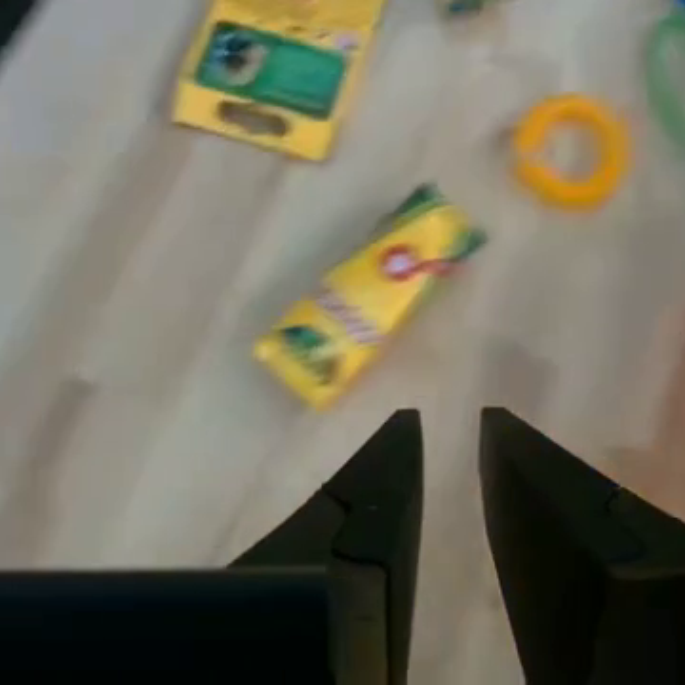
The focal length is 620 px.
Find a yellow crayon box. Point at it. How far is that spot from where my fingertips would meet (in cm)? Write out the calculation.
Where the fingertips would meet: at (464, 444), depth ≈ 10.9 cm
Yellow crayon box: at (324, 341), depth ≈ 22.6 cm
Ahead = object depth - fingertip depth = 22.6 - 10.9 = 11.7 cm
Right of the fingertips ≈ -3.9 cm
Down from the fingertips ≈ -1.7 cm
Total distance = √(ahead² + right² + down²) = √(11.7² + (-3.9)² + (-1.7)²) = 12.4 cm
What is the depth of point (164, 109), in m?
0.268
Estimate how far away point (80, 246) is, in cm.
25.1
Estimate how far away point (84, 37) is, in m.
0.275
